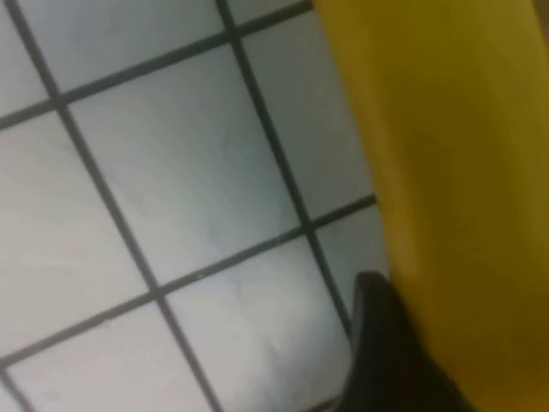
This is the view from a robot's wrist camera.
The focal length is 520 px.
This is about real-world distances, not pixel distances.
pixel [114, 299] / pixel [105, 235] distance:
1.6 cm
camera depth of pixel [171, 196]:
12.3 cm
pixel [114, 299] depth from viewpoint:
12.5 cm
distance from camera to pixel [155, 257]:
12.5 cm
farther from viewpoint pixel [181, 360] vs pixel [80, 27]:
pixel [181, 360]
viewer distance to pixel [105, 235]:
12.2 cm
